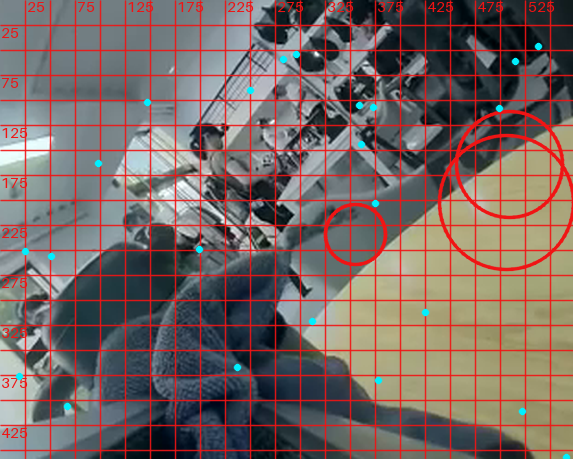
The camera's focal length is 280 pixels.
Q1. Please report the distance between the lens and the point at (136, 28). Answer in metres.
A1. Maybe 2.20 meters.

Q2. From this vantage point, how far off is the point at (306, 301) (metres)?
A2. About 1.18 meters from the camera.

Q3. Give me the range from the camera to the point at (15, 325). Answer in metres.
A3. Its depth is about 2.00 meters.

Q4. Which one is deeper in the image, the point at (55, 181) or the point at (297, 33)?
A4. My answer is the point at (55, 181).

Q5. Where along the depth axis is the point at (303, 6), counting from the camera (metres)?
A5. The depth is 2.05 meters.

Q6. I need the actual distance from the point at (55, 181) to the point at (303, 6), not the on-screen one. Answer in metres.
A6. Somewhere around 3.24 meters.

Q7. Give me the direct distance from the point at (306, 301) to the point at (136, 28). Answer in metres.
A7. It comes to 2.96 meters.

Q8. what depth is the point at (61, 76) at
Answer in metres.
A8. 1.76 meters from the camera.

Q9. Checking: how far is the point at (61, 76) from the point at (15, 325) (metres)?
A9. Roughly 2.69 meters.

